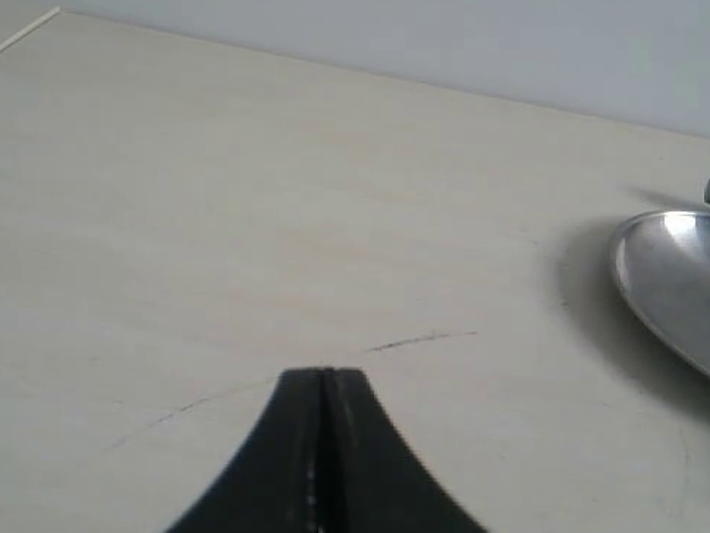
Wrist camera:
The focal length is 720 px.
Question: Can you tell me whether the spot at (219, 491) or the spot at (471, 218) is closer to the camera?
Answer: The spot at (219, 491)

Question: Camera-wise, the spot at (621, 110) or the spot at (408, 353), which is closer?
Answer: The spot at (408, 353)

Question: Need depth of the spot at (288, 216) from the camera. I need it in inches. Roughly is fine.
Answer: 18 inches

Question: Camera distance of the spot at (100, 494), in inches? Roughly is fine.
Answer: 11 inches

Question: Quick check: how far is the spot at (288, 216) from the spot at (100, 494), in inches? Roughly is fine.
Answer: 9 inches

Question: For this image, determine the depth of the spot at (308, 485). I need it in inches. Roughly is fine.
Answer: 3 inches

